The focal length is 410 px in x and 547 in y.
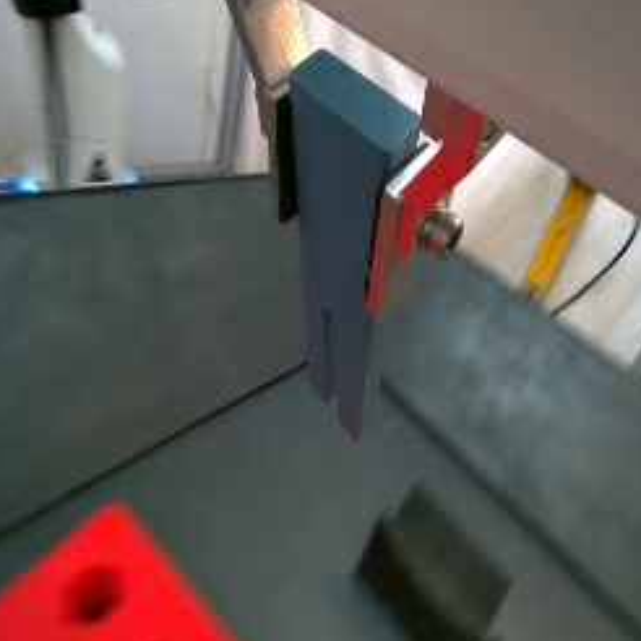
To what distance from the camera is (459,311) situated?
2.031 ft

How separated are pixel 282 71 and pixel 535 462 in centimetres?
53.4

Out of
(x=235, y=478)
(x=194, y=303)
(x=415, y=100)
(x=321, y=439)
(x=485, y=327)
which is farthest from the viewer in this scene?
(x=415, y=100)

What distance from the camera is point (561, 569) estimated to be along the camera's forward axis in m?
0.49

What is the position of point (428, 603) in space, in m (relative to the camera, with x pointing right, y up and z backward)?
(0.094, -0.184, -0.351)

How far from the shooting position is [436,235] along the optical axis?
112 millimetres

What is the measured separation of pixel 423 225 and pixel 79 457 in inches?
15.11

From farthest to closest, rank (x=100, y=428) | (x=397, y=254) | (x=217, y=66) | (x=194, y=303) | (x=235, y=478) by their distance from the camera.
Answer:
(x=217, y=66) > (x=194, y=303) > (x=235, y=478) > (x=100, y=428) > (x=397, y=254)

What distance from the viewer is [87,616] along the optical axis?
0.973 feet

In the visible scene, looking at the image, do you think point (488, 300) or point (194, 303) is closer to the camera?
point (194, 303)

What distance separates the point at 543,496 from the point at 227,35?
3.120ft

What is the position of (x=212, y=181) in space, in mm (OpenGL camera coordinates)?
(-136, 132, -513)

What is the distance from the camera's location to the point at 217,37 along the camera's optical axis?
38.61 inches

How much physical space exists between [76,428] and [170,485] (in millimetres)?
97

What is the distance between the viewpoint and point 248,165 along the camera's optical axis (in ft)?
3.47

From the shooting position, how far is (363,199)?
129 millimetres

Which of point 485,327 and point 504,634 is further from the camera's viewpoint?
point 485,327

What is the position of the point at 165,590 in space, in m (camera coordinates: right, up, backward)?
(-0.114, -0.149, -0.294)

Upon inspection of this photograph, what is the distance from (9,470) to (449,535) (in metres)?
0.42

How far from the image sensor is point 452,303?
62.7 centimetres

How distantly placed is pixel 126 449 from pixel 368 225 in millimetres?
366

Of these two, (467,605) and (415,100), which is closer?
(467,605)

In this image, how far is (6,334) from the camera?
0.34 metres
